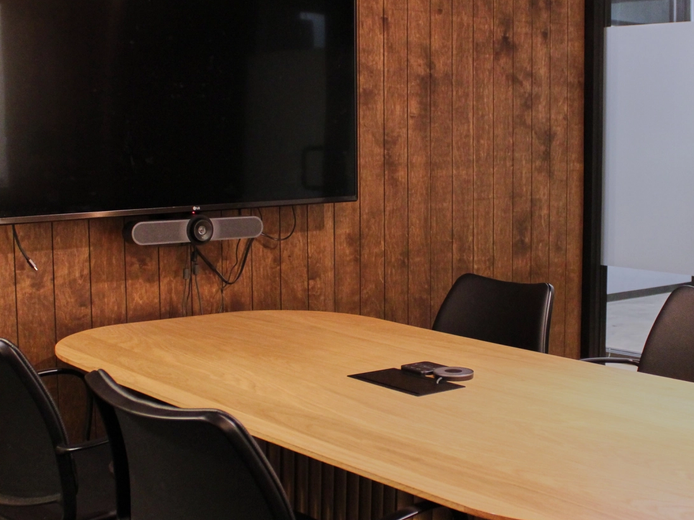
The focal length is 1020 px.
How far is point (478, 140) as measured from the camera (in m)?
4.40

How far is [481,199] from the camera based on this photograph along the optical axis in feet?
14.6

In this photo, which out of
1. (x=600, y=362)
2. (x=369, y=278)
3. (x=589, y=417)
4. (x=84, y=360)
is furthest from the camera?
(x=369, y=278)

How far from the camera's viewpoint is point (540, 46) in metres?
4.59

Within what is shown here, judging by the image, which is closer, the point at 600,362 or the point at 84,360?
the point at 84,360

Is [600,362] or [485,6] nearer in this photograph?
[600,362]

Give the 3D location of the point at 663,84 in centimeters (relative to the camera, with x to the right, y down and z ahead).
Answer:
(142, -79, 444)

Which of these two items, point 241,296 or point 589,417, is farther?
point 241,296

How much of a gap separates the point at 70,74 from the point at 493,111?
196 centimetres

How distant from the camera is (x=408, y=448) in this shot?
208 centimetres

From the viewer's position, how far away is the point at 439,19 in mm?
4214

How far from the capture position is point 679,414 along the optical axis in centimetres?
234

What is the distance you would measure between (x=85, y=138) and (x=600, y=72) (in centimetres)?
258

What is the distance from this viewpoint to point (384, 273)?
4.16 m

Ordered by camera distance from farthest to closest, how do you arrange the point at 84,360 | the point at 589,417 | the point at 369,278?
1. the point at 369,278
2. the point at 84,360
3. the point at 589,417

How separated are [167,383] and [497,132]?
7.59 feet

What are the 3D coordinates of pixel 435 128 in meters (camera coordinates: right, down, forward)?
(0.37, -0.55, 4.25)

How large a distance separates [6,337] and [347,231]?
1343mm

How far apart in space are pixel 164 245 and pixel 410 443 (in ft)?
5.47

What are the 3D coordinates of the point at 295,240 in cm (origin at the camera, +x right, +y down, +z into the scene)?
(-19, -8, 388)

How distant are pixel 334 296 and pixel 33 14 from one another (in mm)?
1563

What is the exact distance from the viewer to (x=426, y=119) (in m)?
4.21

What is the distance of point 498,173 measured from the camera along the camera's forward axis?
4487mm
